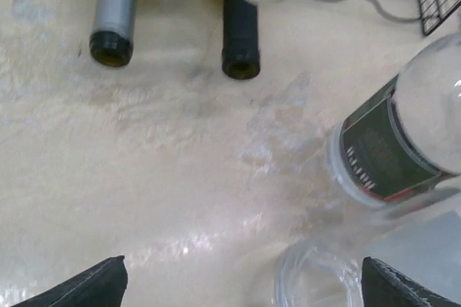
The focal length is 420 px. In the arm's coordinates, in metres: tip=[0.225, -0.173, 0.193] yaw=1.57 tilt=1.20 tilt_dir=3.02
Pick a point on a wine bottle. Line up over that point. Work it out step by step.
Wine bottle: at (449, 119)
Spot straight below the gripper: (177, 305)
Offset right in the picture: about 0.142 m
Offset up in the picture: about 0.106 m
Picture right, in the arm's axes = (cos(yaw), sin(yaw)) = (cos(1.57), sin(1.57)) = (0.001, 1.000)
Picture up, in the arm's axes = (-sin(yaw), cos(yaw)) = (-1.000, 0.001)
Move = offset right * picture right + offset up * picture up = 0.142 * (0.001, 1.000) + 0.106 * (-1.000, 0.001) = (-0.106, 0.142) m
Target = tip + move = (0.225, -0.173) + (-0.106, 0.142) = (0.119, -0.031) m
Distance to move = sqrt((-0.106)^2 + 0.142^2) = 0.177 m
Already lined up (within 0.02 m)? 0.177 >= 0.02, so no
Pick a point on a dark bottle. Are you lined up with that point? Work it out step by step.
Dark bottle: at (117, 2)
Spot straight below the gripper: (177, 305)
Offset right in the picture: about -0.066 m
Offset up in the picture: about 0.196 m
Picture right, in the arm's axes = (cos(yaw), sin(yaw)) = (cos(1.57), sin(1.57)) = (0.001, 1.000)
Picture up, in the arm's axes = (-sin(yaw), cos(yaw)) = (-1.000, 0.001)
Move = offset right * picture right + offset up * picture up = -0.066 * (0.001, 1.000) + 0.196 * (-1.000, 0.001) = (-0.196, -0.066) m
Target = tip + move = (0.225, -0.173) + (-0.196, -0.066) = (0.029, -0.239) m
Distance to move = sqrt((-0.196)^2 + (-0.066)^2) = 0.207 m
Lined up (within 0.02 m)? 0.207 >= 0.02, so no
